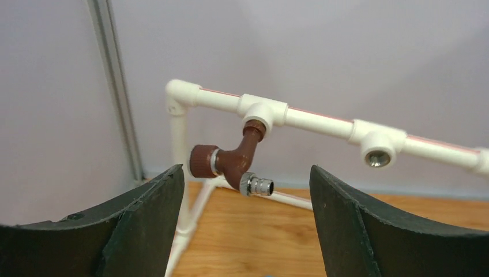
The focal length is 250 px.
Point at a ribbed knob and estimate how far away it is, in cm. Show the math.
Pixel: (200, 154)
Endpoints: (201, 177), (204, 145)
Size in the image = sqrt((204 - 201)^2 + (177 - 145)^2) = 32 px
Actual size ≈ 3.3 cm
Distance = focal length * actual size / size in the image = 250 * 3.3 / 32 = 25.8 cm
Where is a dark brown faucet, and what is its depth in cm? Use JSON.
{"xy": [228, 164], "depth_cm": 24.6}
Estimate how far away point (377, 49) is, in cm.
54.3
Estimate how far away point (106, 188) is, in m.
0.58
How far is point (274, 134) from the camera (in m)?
0.68
